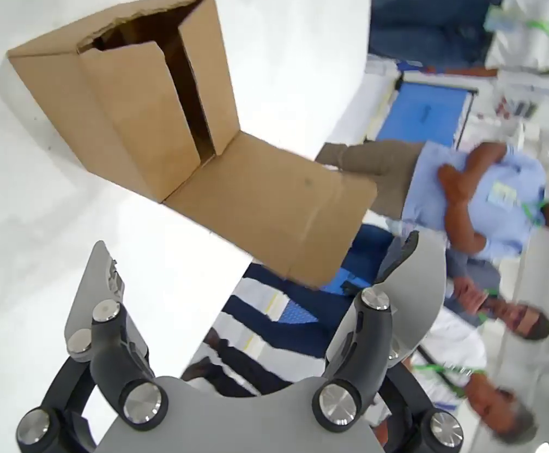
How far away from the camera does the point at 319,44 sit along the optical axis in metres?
0.390

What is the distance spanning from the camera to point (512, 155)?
41.38 inches

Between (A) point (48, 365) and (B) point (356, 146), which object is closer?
(A) point (48, 365)

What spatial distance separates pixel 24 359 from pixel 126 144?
7.54 inches

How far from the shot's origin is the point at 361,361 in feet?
0.215

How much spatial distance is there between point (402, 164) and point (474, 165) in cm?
26.8

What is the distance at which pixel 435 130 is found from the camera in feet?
9.990

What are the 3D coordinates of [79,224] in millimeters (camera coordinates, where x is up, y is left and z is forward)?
(1, 146, 181)

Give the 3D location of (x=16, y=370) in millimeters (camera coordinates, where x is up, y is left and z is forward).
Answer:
(-108, 193, 171)

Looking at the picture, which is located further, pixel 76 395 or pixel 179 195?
pixel 179 195

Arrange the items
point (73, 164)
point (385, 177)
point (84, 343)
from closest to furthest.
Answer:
point (84, 343), point (73, 164), point (385, 177)

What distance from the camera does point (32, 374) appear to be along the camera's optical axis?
18.3 cm

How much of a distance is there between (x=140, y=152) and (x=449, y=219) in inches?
50.57

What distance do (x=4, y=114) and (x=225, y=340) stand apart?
6.053 feet

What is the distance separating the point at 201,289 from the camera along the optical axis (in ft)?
1.131

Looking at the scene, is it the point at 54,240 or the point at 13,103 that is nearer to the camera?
the point at 13,103

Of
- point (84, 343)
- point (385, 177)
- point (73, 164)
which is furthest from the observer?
point (385, 177)

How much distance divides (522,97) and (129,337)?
4.150 metres

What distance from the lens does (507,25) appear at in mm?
1038

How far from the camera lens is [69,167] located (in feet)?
0.534

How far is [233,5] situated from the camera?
0.232 m

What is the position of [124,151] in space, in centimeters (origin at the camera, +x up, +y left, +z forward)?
(3.5, 7.3, 11.9)

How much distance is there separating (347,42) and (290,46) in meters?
0.206
